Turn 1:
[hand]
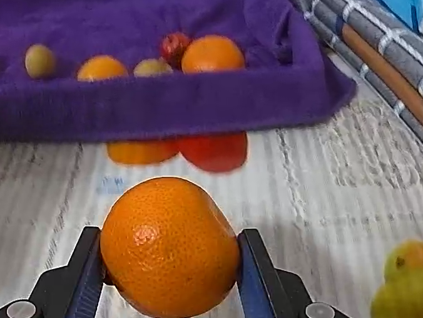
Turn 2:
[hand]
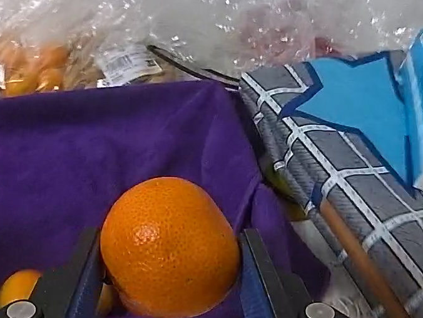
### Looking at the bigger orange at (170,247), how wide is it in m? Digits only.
0.038

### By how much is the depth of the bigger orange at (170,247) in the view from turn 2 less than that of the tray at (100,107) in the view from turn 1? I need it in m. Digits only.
0.122

